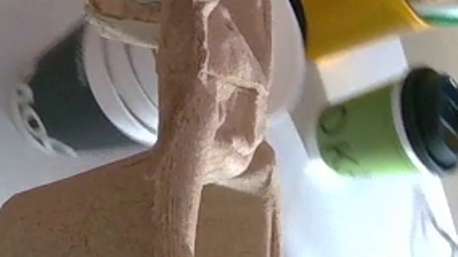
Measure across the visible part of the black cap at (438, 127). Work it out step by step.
Actual size: about 8.4 cm
Edges: (425, 67), (449, 173)
Apparent size = sqrt((449 - 425)^2 + (173 - 67)^2) = 109 px
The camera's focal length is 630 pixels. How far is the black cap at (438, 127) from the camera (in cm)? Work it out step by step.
Depth = focal length * actual size / apparent size = 630 * 8.4 / 109 = 48.6 cm
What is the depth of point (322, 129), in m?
0.57
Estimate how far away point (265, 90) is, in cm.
13.7
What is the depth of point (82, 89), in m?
0.31
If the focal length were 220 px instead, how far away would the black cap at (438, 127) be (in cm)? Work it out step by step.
Depth = focal length * actual size / apparent size = 220 * 8.4 / 109 = 17.0 cm
